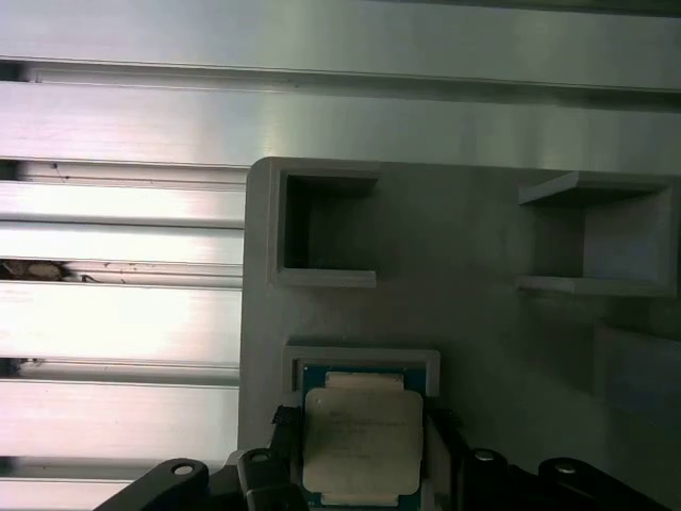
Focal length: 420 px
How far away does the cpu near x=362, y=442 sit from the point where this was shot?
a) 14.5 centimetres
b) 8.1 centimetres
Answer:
a)
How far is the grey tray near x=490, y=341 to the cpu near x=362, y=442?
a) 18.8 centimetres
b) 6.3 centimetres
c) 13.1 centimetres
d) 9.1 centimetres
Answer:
b)
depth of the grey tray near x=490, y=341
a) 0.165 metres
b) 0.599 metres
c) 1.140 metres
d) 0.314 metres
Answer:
a)
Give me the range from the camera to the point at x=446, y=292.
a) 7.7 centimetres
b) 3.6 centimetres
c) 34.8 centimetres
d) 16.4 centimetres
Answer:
d)
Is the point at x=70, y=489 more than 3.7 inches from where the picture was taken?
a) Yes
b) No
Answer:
a)
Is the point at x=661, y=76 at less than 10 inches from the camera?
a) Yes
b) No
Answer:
a)
